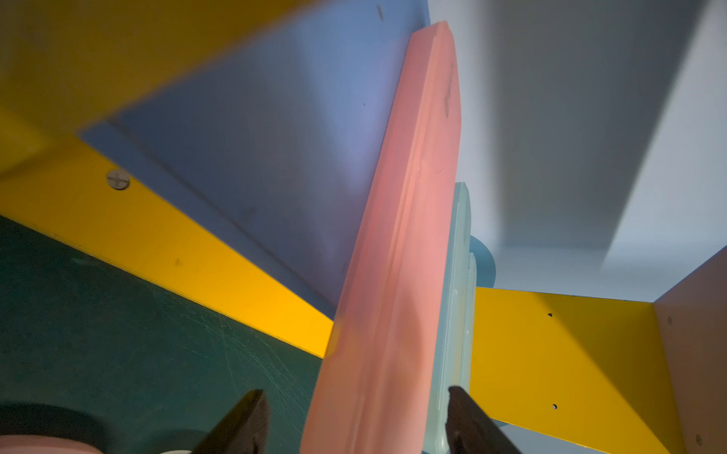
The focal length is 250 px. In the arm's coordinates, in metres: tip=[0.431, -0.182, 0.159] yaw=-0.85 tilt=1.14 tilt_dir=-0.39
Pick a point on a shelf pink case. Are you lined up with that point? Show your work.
Shelf pink case: pixel (367, 415)
Where the gripper would land if it went straight down: (155, 326)
Error right in the image: about -0.026 m, ignoring height (the point only appears right of the landing spot because of the viewpoint)
Error up in the image: about 0.012 m, ignoring height (the point only appears below the landing spot because of the viewpoint)
Image right, in the arm's axes = (cos(yaw), sin(yaw)) = (cos(-0.85), sin(-0.85)) = (0.660, -0.751)
Image up, in the arm's axes = (-sin(yaw), cos(yaw)) = (0.751, 0.660)
Move = error right * image right + error up * image up = -0.026 * (0.660, -0.751) + 0.012 * (0.751, 0.660) = (-0.008, 0.027) m
New position = tip + move = (0.431, -0.182) + (-0.008, 0.027) = (0.423, -0.155) m
Length of the move = sqrt((-0.008)^2 + 0.027^2) = 0.028 m
Lined up (within 0.02 m)? 0.028 >= 0.02, so no
